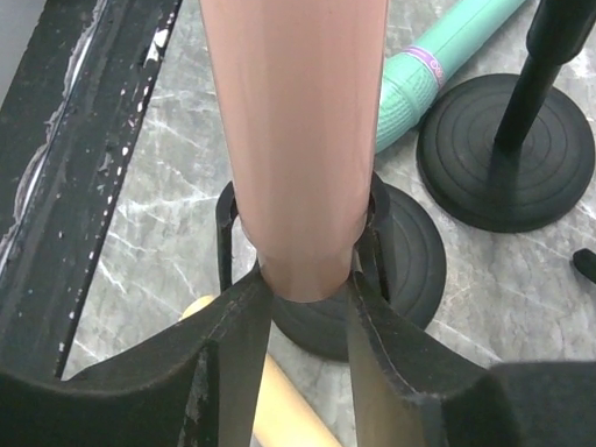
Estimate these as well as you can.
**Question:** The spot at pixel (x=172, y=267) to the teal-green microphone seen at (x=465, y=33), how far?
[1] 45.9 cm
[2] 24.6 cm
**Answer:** [2] 24.6 cm

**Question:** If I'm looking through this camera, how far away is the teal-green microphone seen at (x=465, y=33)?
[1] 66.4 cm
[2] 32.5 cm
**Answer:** [2] 32.5 cm

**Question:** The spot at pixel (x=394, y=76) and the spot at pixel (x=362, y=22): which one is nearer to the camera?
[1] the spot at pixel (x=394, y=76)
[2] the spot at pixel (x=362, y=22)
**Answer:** [2] the spot at pixel (x=362, y=22)

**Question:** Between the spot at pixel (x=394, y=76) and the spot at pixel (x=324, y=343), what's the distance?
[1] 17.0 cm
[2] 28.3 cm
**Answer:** [1] 17.0 cm

